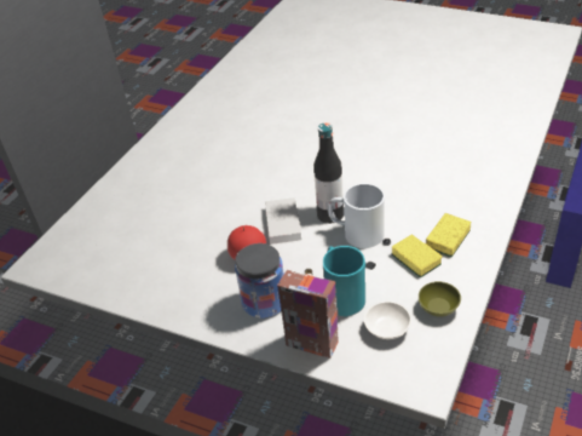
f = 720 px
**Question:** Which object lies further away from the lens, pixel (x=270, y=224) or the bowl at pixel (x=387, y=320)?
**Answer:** Pixel (x=270, y=224).

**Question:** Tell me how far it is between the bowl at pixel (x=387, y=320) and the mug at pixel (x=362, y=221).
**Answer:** About 0.2 m.

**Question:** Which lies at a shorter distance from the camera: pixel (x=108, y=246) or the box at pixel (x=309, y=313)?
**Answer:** The box at pixel (x=309, y=313).

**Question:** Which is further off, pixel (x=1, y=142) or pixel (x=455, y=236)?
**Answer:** Pixel (x=1, y=142).

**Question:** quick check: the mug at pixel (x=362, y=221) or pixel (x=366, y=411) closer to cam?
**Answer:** The mug at pixel (x=362, y=221).

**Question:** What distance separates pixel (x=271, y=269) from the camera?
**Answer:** About 1.3 m.

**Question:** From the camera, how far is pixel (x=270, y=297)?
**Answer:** About 1.3 m.

